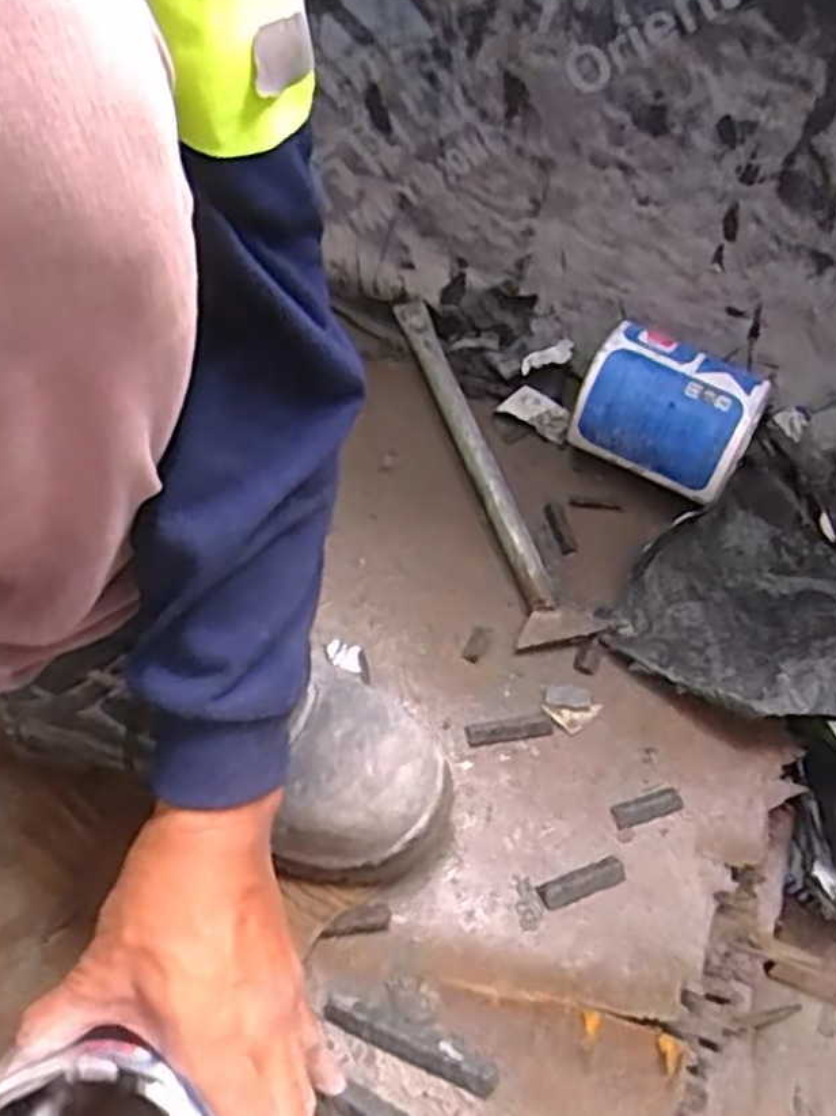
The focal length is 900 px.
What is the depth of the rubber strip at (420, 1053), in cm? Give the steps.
Opposite edges: (328, 998), (497, 1081)
True size ≈ 9.4 cm
Size in pixels = √((497 - 328)² + (1081 - 998)²) = 188 px
Distance from the camera = focal length × true size / size in pixels = 900 × 9.4 / 188 = 45.0 cm
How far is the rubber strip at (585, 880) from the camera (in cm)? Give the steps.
Opposite edges: (540, 900), (623, 866)
True size ≈ 5.2 cm
Size in pixels = √((623 - 540)² + (900 - 866)²) = 90 px
Distance from the camera = focal length × true size / size in pixels = 900 × 5.2 / 90 = 52.0 cm
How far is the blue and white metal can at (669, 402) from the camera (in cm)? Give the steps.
Opposite edges: (586, 374), (746, 448)
True size ≈ 13.5 cm
Size in pixels = √((746 - 586)² + (448 - 374)²) = 176 px
Distance from the camera = focal length × true size / size in pixels = 900 × 13.5 / 176 = 69.0 cm
